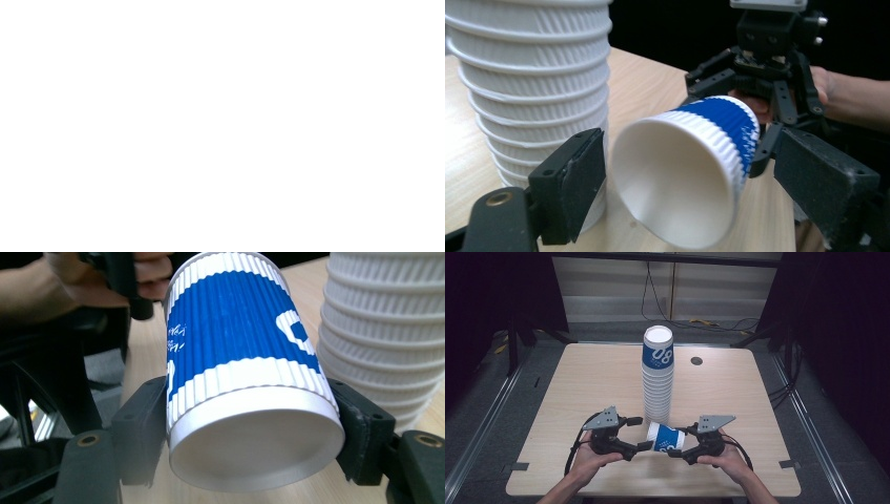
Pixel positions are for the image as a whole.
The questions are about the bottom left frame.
### How far is the cup at (247, 382) away from the spot at pixel (384, 378) (inches)? Tell me briefly.
Close to 4.7 in.

### How far is the spot at pixel (131, 271) away from the spot at pixel (212, 300) (inches)? Tell me briefly.
Close to 2.0 in.

### How far is the spot at pixel (140, 309) away from the spot at pixel (193, 362) (inches)? Tell me briefly.
Close to 7.7 in.

### How far is the spot at pixel (78, 287) away from the spot at pixel (371, 382) (inches)? Tell me briefly.
Close to 9.8 in.

